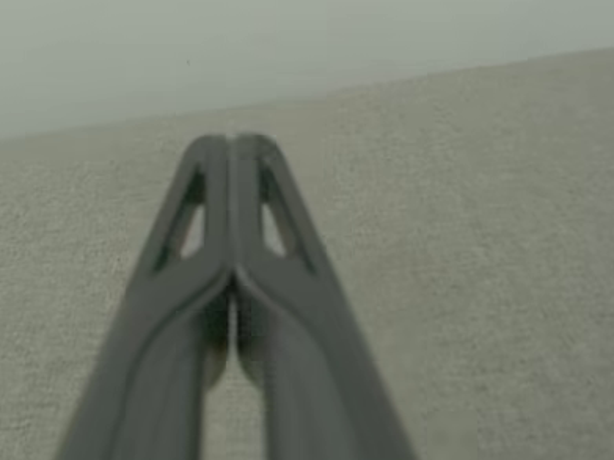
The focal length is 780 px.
I'd like to know the distance between the point at (481,377) and the point at (115,231).
a: 8 cm
b: 18 cm
b
I'd like to know the distance between the point at (65,195) and the point at (512,79).
a: 10 cm
b: 16 cm
c: 44 cm
d: 27 cm
d
I'd like to know the distance between the point at (335,49) and the point at (573,186).
a: 34 cm
b: 18 cm
a
From where this photo was taken, how far away is the point at (481,377)?
a: 19 cm
b: 28 cm
c: 13 cm
b
Looking at this photo, what's the depth of the point at (115,231)?
a: 65 cm
b: 37 cm
b
Out of the point at (512,79) and the point at (600,197), which is closer in?
a: the point at (600,197)
b: the point at (512,79)
a
Depth to the point at (65,195), please.
a: 41 cm
b: 21 cm
a
Figure out whether the point at (335,49) or the point at (573,186) is nearer the camera.
a: the point at (335,49)
b: the point at (573,186)
b
